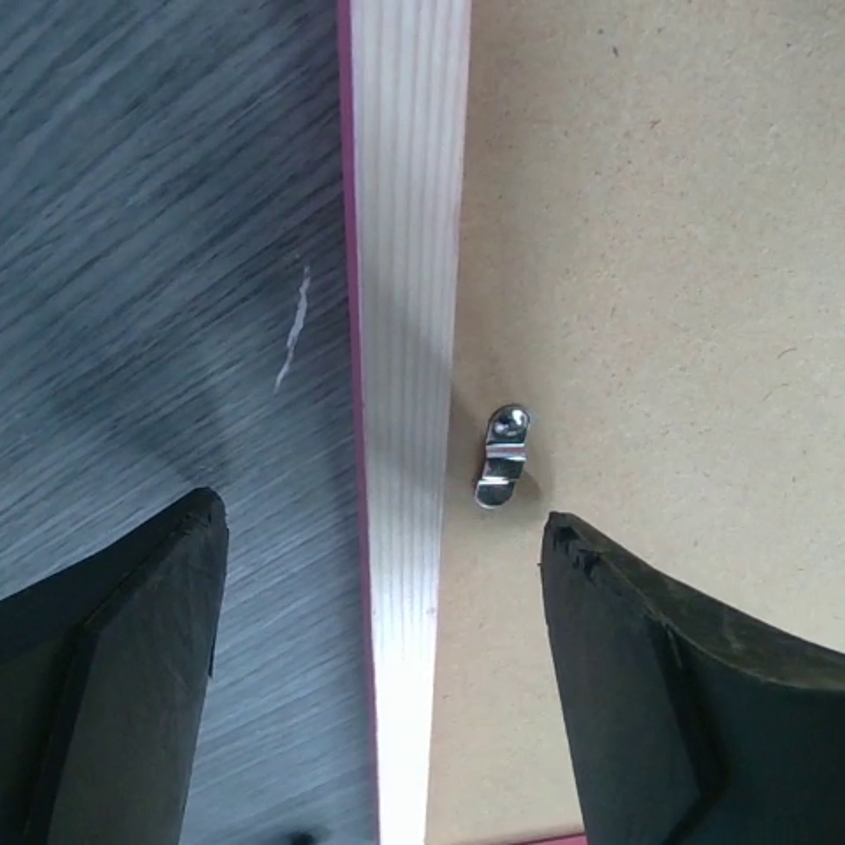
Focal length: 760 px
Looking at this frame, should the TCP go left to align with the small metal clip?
no

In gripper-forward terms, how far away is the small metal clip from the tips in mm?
12

